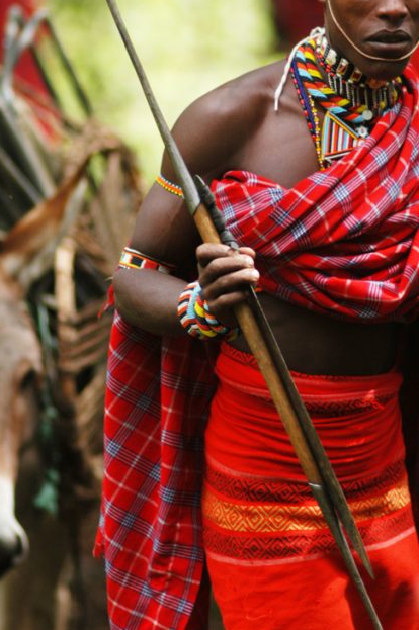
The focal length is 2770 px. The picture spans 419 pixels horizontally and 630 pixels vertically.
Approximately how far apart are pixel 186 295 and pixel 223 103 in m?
0.41

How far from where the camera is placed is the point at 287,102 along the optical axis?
517 cm

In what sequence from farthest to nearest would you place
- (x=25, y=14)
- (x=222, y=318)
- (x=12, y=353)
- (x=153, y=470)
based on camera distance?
(x=25, y=14) > (x=12, y=353) > (x=153, y=470) > (x=222, y=318)

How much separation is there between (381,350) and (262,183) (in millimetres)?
469

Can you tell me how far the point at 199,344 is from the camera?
554 cm

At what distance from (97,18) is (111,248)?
14.9m

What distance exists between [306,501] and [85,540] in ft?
19.8

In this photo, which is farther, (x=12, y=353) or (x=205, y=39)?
(x=205, y=39)

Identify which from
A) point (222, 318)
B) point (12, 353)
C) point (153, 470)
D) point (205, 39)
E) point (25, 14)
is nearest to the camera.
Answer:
point (222, 318)

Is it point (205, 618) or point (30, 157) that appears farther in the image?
point (30, 157)

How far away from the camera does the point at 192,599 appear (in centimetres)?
557

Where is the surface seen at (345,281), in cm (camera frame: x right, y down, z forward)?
(24, -6, 487)

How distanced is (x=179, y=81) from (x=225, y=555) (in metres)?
18.8

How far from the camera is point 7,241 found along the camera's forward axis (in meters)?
7.60

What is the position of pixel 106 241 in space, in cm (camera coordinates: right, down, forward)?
(-31, -22, 833)

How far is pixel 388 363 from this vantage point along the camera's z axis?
532 cm

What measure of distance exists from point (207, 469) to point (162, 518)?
0.15 meters

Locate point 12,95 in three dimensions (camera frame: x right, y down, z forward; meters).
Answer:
(-0.60, -0.67, 8.46)

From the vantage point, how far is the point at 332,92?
5.13m

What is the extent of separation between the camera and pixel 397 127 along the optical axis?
5.08 meters

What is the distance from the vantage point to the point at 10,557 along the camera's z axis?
21.6 ft

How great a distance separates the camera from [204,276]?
459 cm

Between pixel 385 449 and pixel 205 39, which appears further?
pixel 205 39
